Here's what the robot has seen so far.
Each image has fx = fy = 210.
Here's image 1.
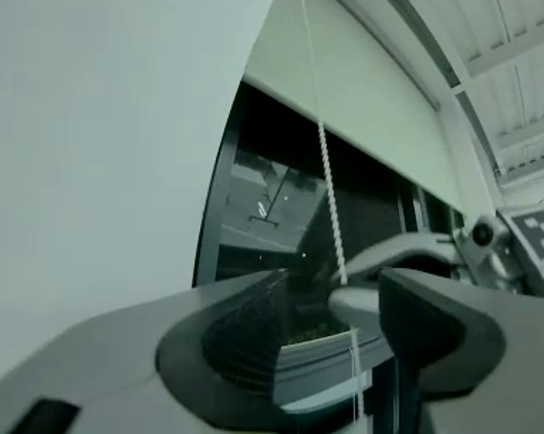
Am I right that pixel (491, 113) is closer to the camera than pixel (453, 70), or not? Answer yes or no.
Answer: No
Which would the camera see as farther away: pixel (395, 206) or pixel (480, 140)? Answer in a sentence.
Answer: When pixel (395, 206) and pixel (480, 140) are compared by camera distance, the farther is pixel (480, 140).
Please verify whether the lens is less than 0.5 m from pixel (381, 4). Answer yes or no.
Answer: No
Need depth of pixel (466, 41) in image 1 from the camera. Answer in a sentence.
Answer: Measured from the camera, pixel (466, 41) in image 1 is 0.74 m away.
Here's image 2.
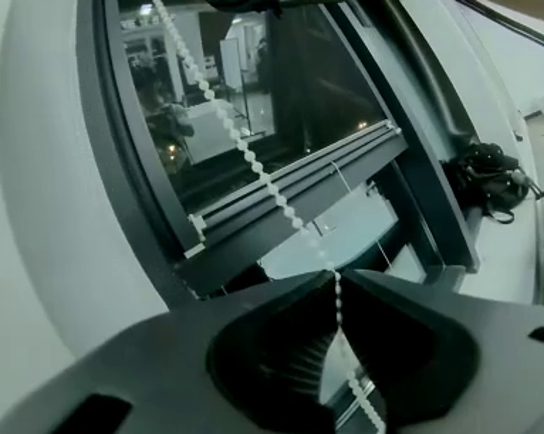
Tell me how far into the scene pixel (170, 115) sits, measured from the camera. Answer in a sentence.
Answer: Pixel (170, 115) lies at roughly 0.36 m from the camera.
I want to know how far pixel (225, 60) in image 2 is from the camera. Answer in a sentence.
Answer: Pixel (225, 60) in image 2 appears at a camera distance of 0.40 m.
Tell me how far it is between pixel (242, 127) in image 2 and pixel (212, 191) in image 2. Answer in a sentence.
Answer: The actual distance between pixel (242, 127) in image 2 and pixel (212, 191) in image 2 is close to 0.15 m.
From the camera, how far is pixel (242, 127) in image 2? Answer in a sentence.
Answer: In camera coordinates, pixel (242, 127) in image 2 has a depth of 0.42 m.
